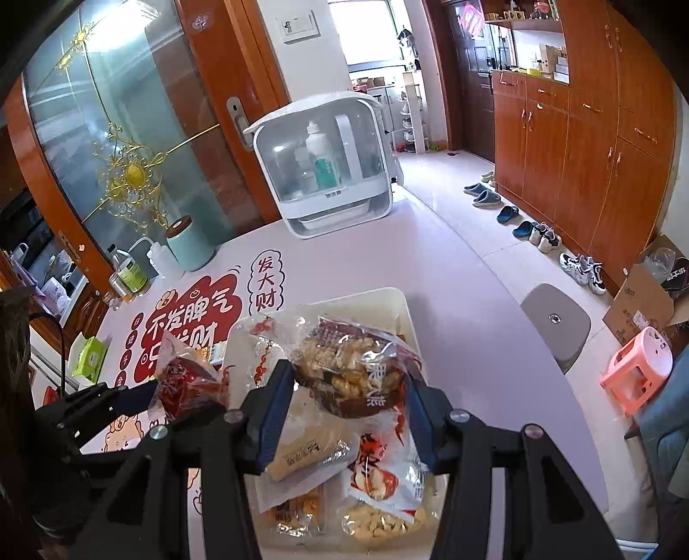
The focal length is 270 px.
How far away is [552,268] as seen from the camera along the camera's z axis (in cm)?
120.7

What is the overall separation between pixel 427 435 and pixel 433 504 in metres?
0.217

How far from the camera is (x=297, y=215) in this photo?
0.537 meters

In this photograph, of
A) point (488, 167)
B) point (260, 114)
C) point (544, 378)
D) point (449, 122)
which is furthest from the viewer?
point (449, 122)

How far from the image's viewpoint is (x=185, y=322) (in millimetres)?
522

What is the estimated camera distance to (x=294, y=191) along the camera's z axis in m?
0.522

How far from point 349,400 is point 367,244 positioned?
46.5 cm

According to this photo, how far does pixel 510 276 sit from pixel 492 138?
182.0cm

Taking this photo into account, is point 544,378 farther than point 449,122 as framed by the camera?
No

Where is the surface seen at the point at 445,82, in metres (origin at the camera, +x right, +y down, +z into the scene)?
(1.100, -2.354, 2.028)

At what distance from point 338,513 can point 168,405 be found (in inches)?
8.41

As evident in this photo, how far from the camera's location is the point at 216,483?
1.85 inches

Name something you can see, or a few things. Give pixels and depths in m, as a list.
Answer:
- nut bag [357, 366]: 0.105 m

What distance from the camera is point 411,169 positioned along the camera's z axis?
241.6cm

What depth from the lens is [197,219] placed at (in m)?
0.697

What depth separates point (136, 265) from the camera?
638 millimetres

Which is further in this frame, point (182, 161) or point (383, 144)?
point (182, 161)

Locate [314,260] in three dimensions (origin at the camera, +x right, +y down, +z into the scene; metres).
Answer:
(-0.064, -0.076, 0.547)
